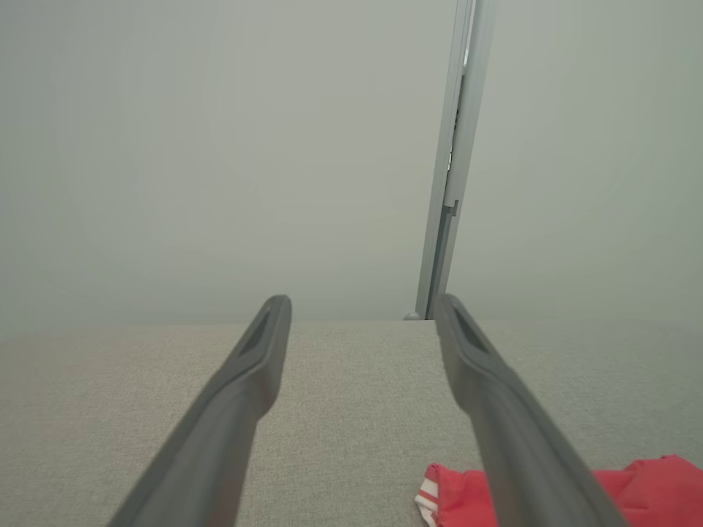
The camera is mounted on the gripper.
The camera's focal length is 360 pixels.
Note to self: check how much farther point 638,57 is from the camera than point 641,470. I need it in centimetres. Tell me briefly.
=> 46.2 centimeters more distance.
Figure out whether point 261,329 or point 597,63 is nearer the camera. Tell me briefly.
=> point 261,329
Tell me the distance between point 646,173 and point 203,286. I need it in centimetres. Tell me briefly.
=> 99.3 centimeters
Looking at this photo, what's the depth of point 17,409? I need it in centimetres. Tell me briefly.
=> About 30.2 centimeters.
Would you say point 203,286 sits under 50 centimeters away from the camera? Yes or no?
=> no
